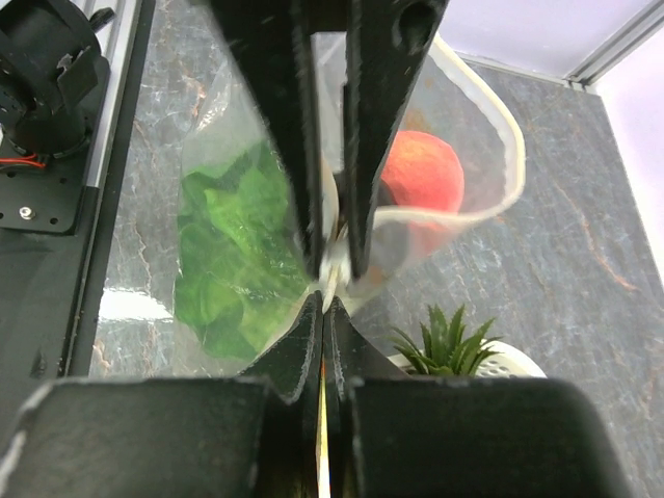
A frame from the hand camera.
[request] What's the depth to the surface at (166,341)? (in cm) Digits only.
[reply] 35.1
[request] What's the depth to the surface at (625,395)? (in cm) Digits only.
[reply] 48.2
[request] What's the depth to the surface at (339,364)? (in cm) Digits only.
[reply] 8.5
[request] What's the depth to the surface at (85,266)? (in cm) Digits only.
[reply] 35.2
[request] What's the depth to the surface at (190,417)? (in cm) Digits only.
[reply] 3.2
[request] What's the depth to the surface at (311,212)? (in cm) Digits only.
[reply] 11.1
